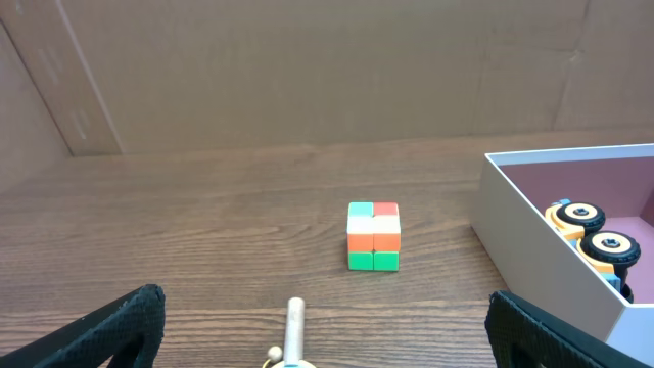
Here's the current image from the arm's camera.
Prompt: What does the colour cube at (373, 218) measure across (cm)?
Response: 4.8

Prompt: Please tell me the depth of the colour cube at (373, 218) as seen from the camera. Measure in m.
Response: 0.320

